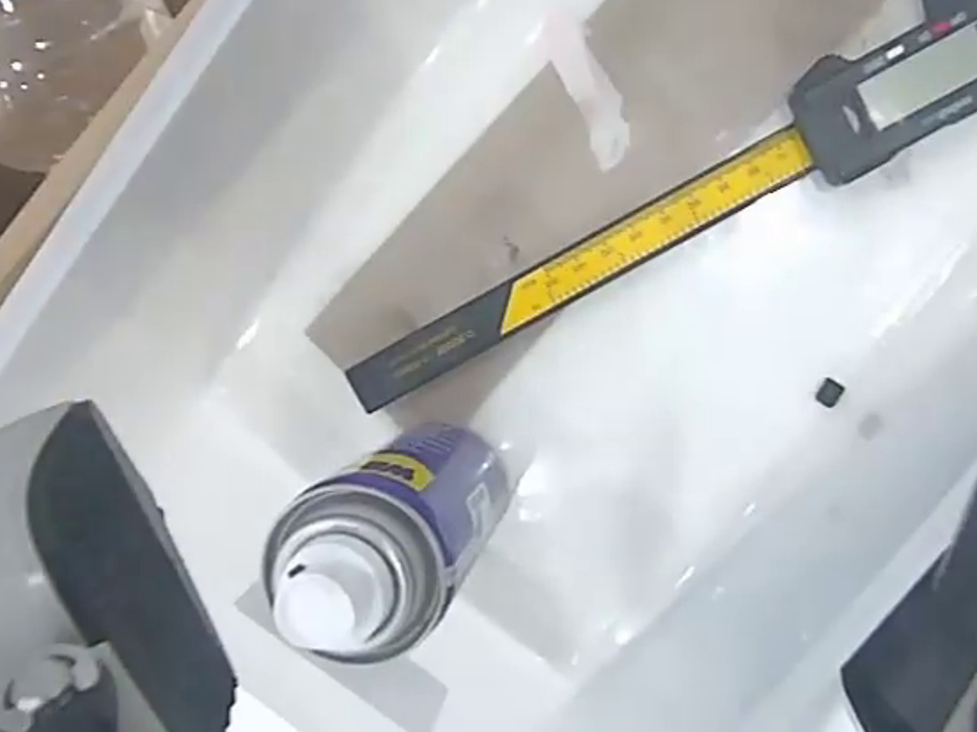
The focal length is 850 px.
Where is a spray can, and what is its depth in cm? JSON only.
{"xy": [380, 552], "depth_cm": 18.0}
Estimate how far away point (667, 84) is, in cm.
26.2
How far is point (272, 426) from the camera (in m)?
0.285
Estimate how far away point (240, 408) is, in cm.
28.5
